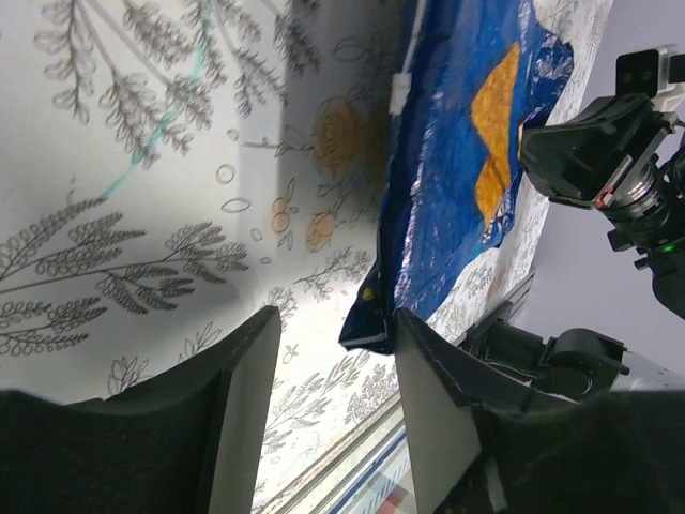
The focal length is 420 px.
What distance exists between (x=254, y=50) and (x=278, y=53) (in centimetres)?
1.0

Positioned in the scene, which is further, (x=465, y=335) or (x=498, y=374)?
(x=465, y=335)

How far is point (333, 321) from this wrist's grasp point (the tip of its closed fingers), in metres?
0.058

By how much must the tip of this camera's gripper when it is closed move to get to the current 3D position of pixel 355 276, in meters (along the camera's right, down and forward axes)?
(0.009, -0.011, 0.063)

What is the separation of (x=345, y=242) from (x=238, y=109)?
86mm

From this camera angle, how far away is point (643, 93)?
1.116 ft

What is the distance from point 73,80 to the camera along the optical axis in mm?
85

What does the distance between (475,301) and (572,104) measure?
34.8cm

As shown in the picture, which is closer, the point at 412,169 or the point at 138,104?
the point at 138,104

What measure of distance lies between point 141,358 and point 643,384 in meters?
0.496

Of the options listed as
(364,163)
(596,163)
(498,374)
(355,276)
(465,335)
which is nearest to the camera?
(498,374)

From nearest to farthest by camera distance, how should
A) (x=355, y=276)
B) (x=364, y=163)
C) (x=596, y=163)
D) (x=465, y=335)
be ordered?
(x=364, y=163)
(x=355, y=276)
(x=596, y=163)
(x=465, y=335)

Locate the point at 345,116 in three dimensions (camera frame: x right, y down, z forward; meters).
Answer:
(0.000, -0.058, 0.163)

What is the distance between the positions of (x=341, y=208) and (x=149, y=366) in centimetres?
9.8

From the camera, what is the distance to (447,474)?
0.076 m

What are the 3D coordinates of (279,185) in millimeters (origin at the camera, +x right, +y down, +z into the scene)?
(-23, -27, 145)

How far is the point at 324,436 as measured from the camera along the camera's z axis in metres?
0.239

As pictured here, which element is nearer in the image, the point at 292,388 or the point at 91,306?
the point at 91,306

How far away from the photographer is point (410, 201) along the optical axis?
0.468 ft

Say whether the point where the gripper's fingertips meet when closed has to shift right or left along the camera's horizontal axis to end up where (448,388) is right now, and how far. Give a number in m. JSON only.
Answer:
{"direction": "right", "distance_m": 0.023}

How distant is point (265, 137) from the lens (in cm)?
13.3

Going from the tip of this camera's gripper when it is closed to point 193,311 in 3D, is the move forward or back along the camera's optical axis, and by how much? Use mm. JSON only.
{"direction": "back", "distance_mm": 19}

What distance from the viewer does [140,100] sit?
0.318ft

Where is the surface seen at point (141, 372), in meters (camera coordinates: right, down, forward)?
(-0.060, 0.032, 0.121)

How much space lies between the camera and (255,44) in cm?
11.9

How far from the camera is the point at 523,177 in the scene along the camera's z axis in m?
0.467

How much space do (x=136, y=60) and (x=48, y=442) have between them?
0.283 feet
